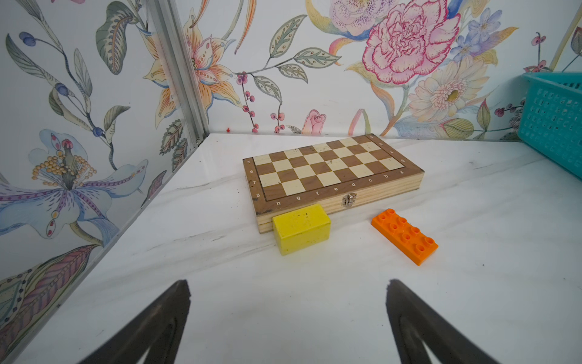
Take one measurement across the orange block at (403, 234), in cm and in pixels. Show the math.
Actual span ~ 3.2 cm
Endpoints: (394, 245), (412, 225)
Span in the image = sqrt((412 - 394)**2 + (245 - 225)**2) = 27 px
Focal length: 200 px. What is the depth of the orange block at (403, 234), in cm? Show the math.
Distance = focal length * actual span / span in the image = 200 * 3.2 / 27 = 23.7 cm
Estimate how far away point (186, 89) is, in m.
0.432
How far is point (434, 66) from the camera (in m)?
0.394
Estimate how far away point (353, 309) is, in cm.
18.4
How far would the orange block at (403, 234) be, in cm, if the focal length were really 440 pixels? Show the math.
Distance = focal length * actual span / span in the image = 440 * 3.2 / 27 = 52.1 cm
